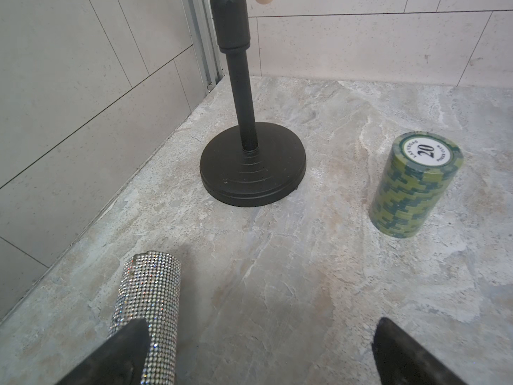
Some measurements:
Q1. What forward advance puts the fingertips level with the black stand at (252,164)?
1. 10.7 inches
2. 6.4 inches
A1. 2. 6.4 inches

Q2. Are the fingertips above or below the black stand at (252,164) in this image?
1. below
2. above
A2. 1. below

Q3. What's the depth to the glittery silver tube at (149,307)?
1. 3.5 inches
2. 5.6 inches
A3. 2. 5.6 inches

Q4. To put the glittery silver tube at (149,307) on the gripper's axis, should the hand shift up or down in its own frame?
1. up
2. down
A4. 2. down

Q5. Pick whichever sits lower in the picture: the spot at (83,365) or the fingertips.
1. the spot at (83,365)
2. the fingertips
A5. 1. the spot at (83,365)

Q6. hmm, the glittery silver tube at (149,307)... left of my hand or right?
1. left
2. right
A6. 1. left

